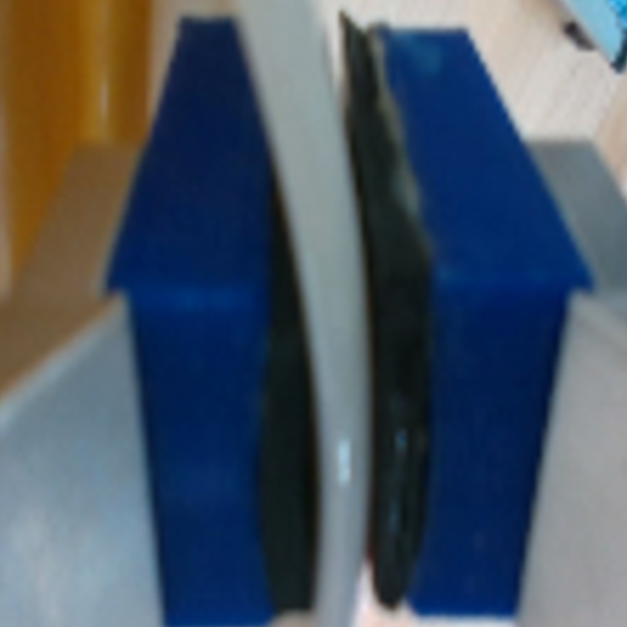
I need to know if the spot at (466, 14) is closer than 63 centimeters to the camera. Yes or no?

Yes

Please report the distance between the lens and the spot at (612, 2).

35.4 centimeters from the camera.

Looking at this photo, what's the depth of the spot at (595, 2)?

I'd estimate 35.1 centimeters.

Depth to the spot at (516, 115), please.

Around 39.5 centimeters.

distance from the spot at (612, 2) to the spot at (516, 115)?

6.4 centimeters or so.

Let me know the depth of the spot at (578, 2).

Roughly 34.7 centimeters.

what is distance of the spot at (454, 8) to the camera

The camera is 37.0 centimeters from the spot at (454, 8).

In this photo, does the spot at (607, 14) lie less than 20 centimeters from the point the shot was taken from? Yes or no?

No

